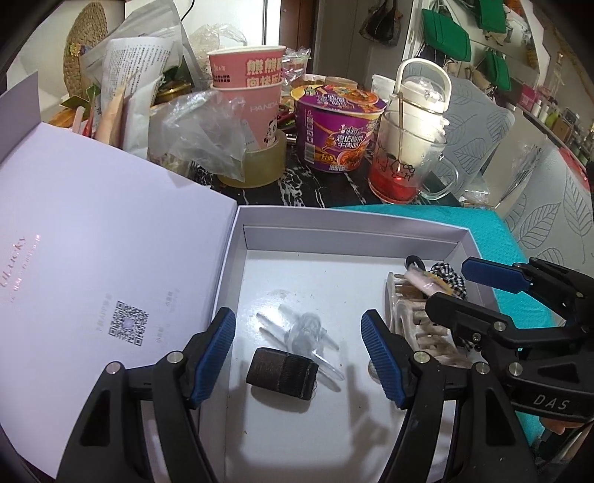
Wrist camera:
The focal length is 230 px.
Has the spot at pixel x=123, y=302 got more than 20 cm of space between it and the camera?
No.
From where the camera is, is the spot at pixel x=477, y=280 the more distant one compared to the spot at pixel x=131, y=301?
Yes.
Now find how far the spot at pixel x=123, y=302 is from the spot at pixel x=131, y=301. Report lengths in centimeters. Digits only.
0.5
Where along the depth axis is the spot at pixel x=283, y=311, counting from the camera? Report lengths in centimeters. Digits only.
18.1
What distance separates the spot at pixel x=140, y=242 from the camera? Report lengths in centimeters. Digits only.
10.9
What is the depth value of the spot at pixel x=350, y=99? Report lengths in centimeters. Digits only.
25.9
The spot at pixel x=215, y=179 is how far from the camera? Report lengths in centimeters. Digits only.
29.3
